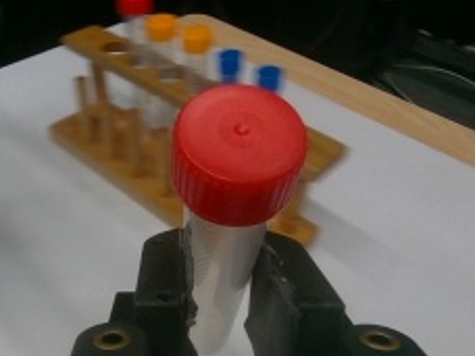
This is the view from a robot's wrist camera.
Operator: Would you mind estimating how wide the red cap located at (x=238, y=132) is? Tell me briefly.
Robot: My estimate is 0.7 inches.
